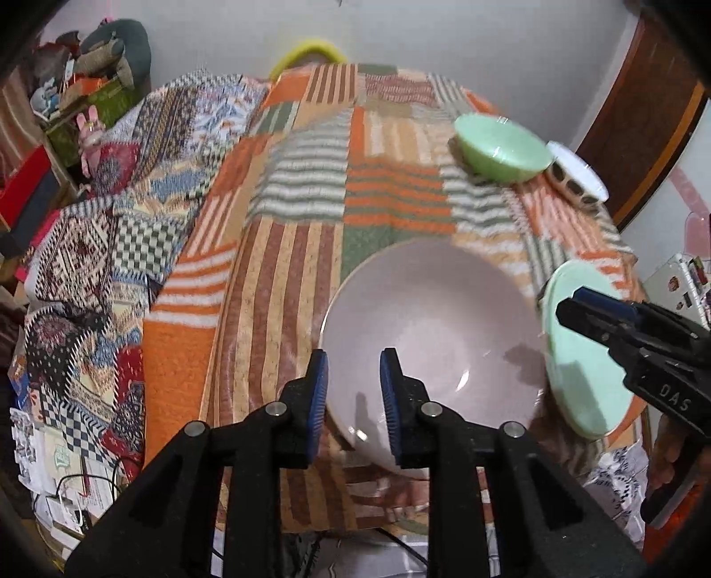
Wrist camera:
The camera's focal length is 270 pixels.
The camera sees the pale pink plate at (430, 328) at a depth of 18.4 centimetres.
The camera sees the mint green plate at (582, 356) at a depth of 19.4 centimetres.
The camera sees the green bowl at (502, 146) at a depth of 33.4 centimetres.
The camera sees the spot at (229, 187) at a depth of 34.8 centimetres.
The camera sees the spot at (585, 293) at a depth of 13.7 centimetres.
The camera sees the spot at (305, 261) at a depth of 22.8 centimetres.
